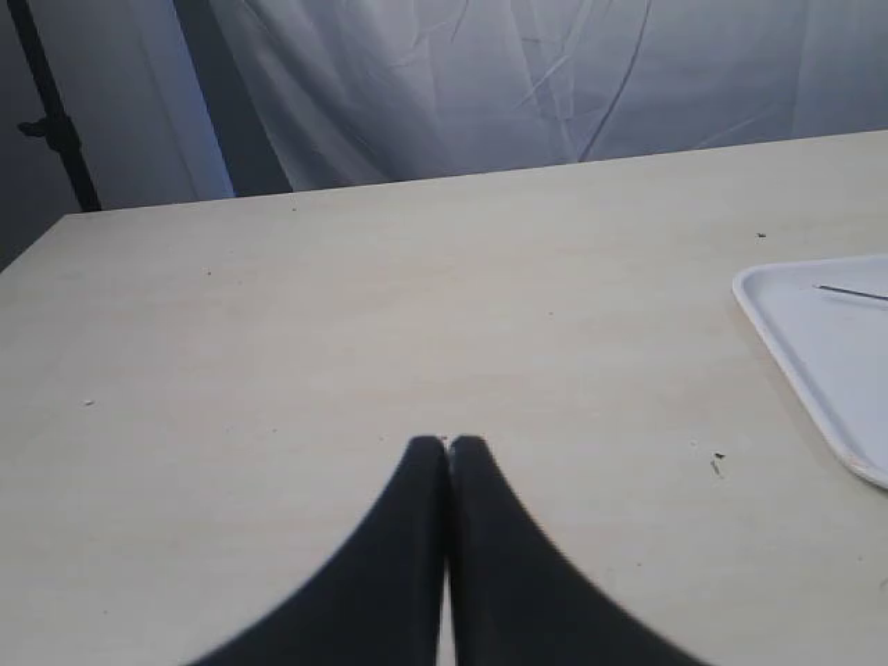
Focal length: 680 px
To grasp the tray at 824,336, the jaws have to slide right.
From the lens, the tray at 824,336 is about 16 inches away.
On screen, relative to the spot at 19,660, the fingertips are higher.
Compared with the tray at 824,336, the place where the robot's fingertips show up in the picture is lower.
